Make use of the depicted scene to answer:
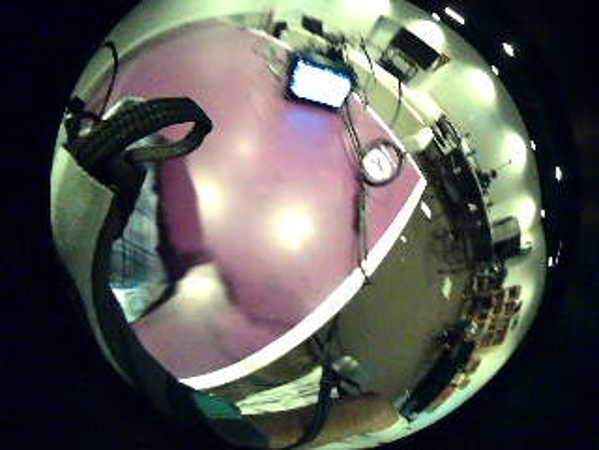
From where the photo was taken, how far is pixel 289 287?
151 millimetres

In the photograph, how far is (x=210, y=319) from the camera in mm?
105

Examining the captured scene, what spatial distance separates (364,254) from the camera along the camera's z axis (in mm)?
201
